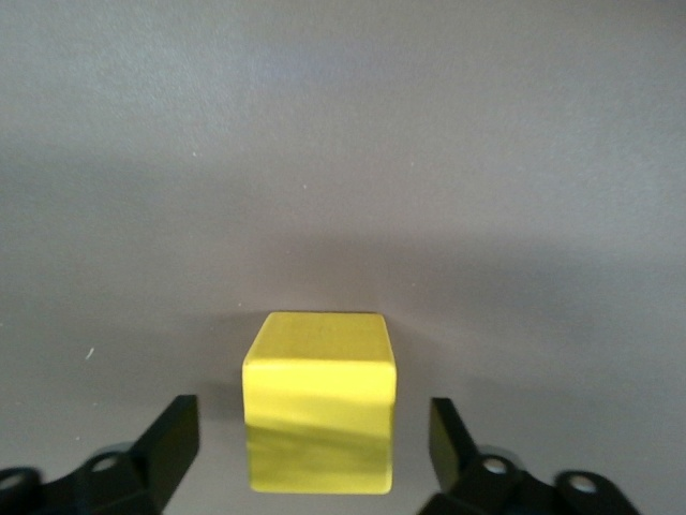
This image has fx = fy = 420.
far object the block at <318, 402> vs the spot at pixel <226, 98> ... spot at pixel <226, 98>
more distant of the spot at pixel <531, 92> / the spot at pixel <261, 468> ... spot at pixel <531, 92>
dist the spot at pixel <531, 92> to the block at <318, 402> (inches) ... 5.4
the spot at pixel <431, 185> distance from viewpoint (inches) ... 6.5
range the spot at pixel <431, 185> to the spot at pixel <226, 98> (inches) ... 3.4
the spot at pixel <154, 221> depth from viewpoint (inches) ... 6.6
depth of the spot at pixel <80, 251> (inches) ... 6.7
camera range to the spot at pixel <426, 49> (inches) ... 6.1
